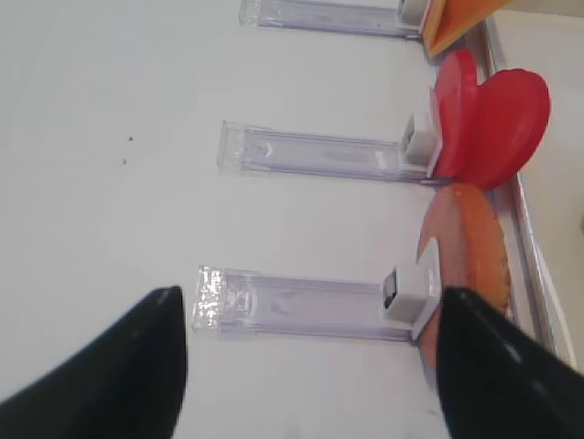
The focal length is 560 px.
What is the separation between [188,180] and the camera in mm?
374

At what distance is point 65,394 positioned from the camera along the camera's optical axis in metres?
0.079

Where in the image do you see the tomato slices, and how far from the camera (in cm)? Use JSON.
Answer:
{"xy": [492, 128], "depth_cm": 34.3}

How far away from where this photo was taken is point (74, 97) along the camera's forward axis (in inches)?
15.96

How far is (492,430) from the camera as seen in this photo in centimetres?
9.2

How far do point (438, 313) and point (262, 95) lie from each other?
0.216m

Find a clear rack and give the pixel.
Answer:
(298, 305)

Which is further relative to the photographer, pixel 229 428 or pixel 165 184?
pixel 165 184

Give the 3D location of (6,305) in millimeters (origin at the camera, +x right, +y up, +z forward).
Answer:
(-157, -47, 323)

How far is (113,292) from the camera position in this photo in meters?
0.331

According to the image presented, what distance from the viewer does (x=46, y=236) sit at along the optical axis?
347 mm

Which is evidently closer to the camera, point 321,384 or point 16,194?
point 321,384

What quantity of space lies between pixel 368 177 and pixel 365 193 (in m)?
0.014

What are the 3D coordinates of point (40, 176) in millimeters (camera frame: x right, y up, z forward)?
(-160, 28, 368)

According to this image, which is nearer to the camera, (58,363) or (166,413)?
(166,413)

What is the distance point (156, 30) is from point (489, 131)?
27.1 cm

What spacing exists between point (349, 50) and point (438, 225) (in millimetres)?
213

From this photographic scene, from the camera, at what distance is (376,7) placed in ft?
1.578

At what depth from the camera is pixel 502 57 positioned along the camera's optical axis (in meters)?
0.456
